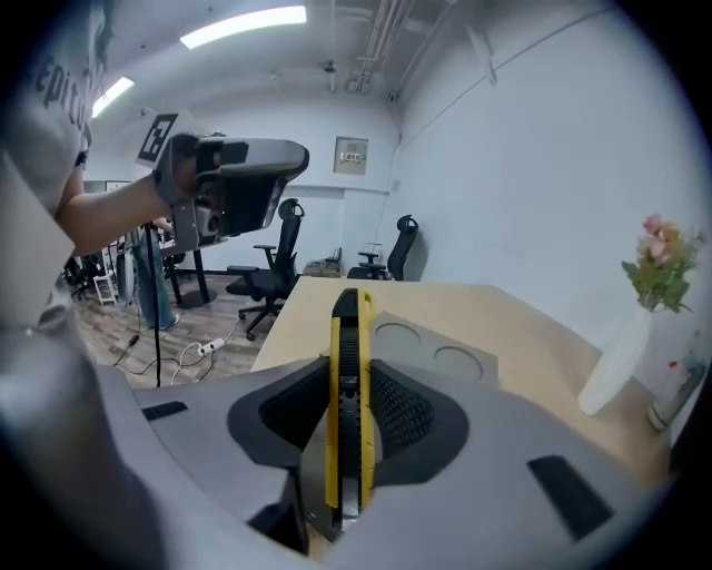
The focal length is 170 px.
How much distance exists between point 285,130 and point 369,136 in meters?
1.29

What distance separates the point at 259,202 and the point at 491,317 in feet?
2.23

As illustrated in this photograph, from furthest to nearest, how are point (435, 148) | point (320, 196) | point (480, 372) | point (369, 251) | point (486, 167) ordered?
point (369, 251)
point (320, 196)
point (435, 148)
point (486, 167)
point (480, 372)

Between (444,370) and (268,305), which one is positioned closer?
(444,370)

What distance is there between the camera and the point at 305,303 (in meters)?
0.48

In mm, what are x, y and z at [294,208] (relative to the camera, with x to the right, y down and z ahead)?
(-480, -577, 1286)

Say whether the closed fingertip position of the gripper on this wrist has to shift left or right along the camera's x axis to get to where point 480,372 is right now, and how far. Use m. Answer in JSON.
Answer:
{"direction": "right", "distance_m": 0.197}

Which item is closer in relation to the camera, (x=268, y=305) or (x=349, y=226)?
(x=268, y=305)

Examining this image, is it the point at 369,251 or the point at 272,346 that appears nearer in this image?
the point at 272,346

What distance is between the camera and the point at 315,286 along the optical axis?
59.8 cm

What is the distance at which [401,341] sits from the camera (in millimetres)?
264

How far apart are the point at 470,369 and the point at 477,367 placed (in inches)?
0.62

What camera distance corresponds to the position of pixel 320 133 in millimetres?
2019

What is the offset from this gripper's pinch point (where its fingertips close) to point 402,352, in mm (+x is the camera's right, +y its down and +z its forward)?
(84, 61, 133)

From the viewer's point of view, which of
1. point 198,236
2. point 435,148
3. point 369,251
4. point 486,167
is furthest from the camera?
point 369,251

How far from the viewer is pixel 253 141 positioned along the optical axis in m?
0.11

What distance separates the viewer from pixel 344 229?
8.642 feet

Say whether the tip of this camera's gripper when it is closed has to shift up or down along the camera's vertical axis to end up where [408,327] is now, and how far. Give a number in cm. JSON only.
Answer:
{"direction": "down", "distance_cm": 4.0}

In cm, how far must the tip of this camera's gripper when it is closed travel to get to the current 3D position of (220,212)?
19.7

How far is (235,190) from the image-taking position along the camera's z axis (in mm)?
149

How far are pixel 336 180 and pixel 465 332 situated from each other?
260.0cm

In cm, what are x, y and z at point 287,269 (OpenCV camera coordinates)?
(-55.6, -7.3, 138.4)

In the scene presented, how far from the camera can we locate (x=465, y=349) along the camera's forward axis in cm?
23.9

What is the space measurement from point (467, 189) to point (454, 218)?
0.805ft

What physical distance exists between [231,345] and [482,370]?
5.513 ft

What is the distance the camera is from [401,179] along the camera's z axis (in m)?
2.17

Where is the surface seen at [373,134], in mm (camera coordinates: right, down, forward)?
(323, -2219, 2093)
